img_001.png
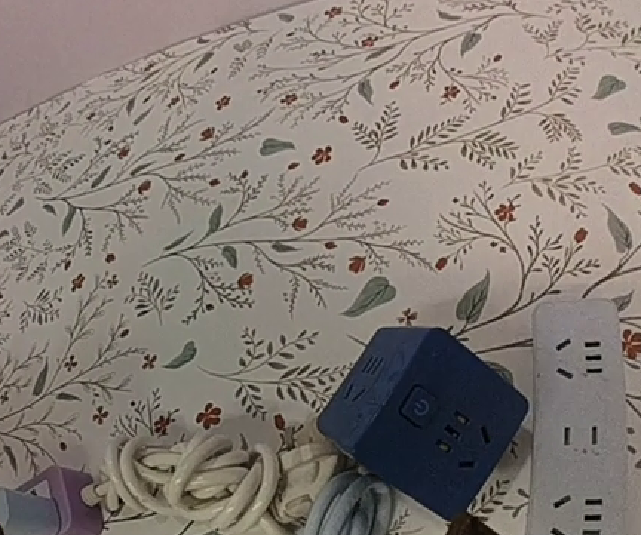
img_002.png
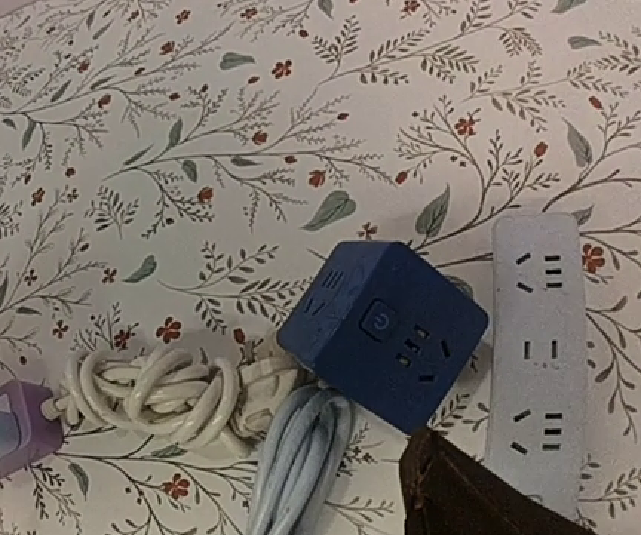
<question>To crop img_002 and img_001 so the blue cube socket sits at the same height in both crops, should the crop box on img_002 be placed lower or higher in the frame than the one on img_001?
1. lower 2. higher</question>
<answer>2</answer>
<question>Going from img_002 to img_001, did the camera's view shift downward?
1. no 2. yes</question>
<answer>1</answer>
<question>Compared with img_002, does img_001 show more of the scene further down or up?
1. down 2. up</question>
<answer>2</answer>
